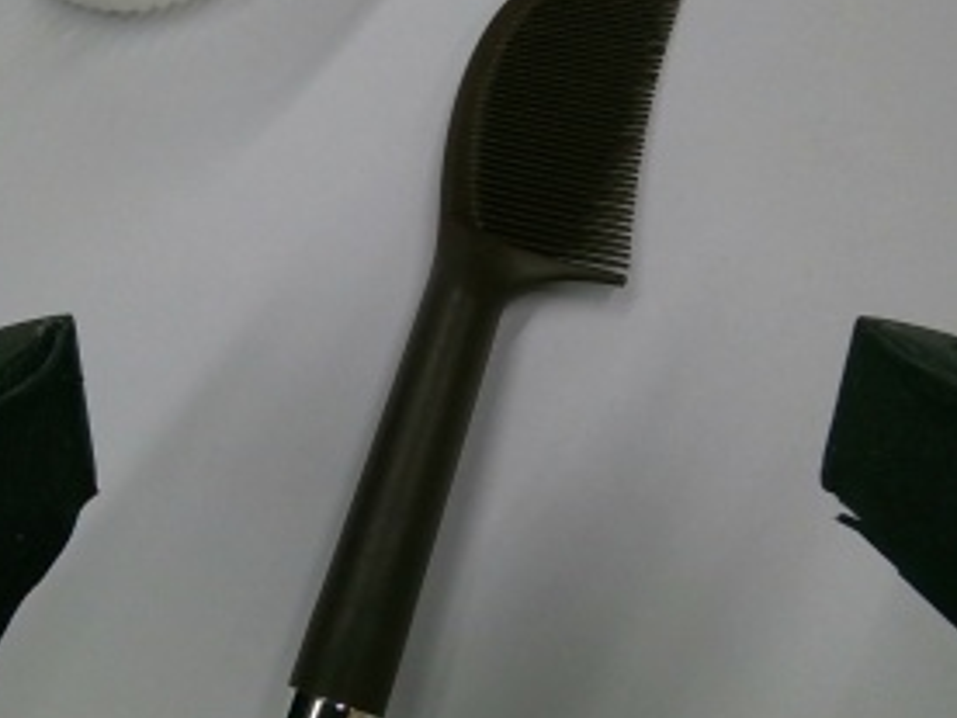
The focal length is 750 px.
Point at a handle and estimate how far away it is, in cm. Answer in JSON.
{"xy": [348, 664], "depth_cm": 13.1}
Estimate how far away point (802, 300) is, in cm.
17.0
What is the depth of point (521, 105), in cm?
19.9
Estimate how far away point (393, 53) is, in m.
0.223
